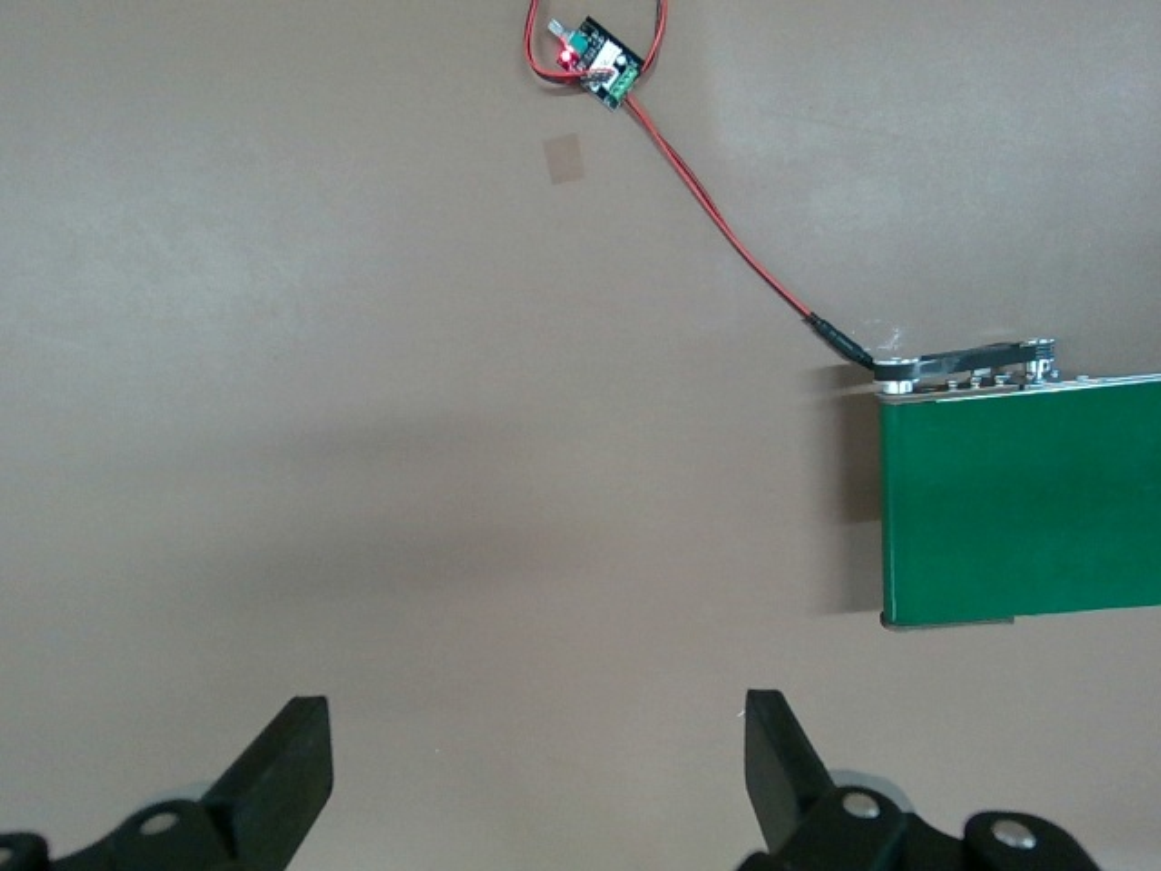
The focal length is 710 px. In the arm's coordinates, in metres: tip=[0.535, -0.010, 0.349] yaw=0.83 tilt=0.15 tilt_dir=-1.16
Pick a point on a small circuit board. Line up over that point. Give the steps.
Small circuit board: at (590, 49)
Going straight down, the gripper lands at: (601, 419)
Offset right in the picture: about -0.004 m
Offset up in the picture: about 0.246 m
Picture right, in the arm's axes = (cos(yaw), sin(yaw)) = (cos(0.83), sin(0.83)) = (0.675, 0.738)
Picture up, in the arm's axes = (-sin(yaw), cos(yaw)) = (-0.738, 0.675)
Move = offset right * picture right + offset up * picture up = -0.004 * (0.675, 0.738) + 0.246 * (-0.738, 0.675) = (-0.184, 0.163) m
New position = tip + move = (0.535, -0.010) + (-0.184, 0.163) = (0.351, 0.153) m
Distance to move = sqrt((-0.184)^2 + 0.163^2) = 0.246 m
Lined up before moving (within 0.02 m)? 0.246 >= 0.02, so no
